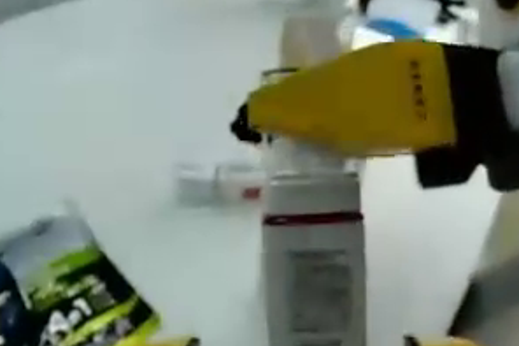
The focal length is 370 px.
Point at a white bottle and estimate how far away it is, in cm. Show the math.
Pixel: (314, 278)
Edge pixels: (266, 317), (363, 314)
Span in pixels = sqrt((363 - 266)**2 + (317 - 314)**2) = 97 px
Real span ~ 2.5 cm
Distance = focal length * real span / span in pixels = 370 * 2.5 / 97 = 9.5 cm
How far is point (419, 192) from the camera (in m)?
0.36
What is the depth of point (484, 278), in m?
0.27
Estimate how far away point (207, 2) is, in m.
0.88
